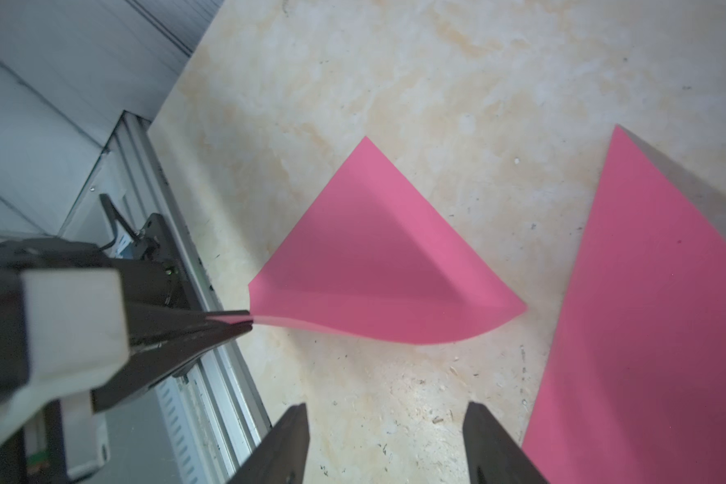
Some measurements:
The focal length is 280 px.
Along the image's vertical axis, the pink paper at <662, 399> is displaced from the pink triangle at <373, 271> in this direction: down.
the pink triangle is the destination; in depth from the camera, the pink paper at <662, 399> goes farther
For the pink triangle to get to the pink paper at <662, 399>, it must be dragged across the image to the right.
